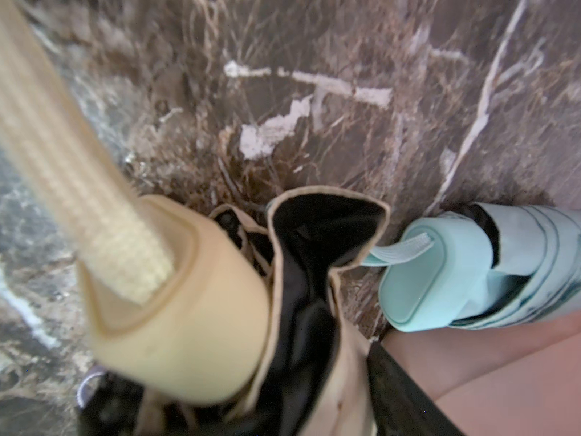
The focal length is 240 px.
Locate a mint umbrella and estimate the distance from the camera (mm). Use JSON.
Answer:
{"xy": [467, 271], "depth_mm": 102}

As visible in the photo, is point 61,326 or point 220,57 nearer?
point 220,57

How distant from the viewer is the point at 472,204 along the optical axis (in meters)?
0.121

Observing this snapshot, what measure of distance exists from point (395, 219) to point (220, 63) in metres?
0.093

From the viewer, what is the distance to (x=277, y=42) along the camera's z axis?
0.063m

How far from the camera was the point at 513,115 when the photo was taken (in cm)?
10.8

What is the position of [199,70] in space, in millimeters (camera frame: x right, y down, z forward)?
(-23, -35, 60)

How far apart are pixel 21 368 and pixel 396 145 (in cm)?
15.8

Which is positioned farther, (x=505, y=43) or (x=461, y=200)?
(x=461, y=200)

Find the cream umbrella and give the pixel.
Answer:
(183, 321)

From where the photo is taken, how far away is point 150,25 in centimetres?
5.3

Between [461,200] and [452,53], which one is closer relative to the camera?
[452,53]

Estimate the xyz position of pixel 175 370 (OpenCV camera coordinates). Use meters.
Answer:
(-0.018, 0.022, 0.037)

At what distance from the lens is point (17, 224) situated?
62 mm

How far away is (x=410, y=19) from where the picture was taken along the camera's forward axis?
7.3cm

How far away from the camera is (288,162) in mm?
81

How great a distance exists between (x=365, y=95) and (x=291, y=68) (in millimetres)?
27

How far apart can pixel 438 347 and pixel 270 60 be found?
17.1cm

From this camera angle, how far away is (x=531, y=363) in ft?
0.475
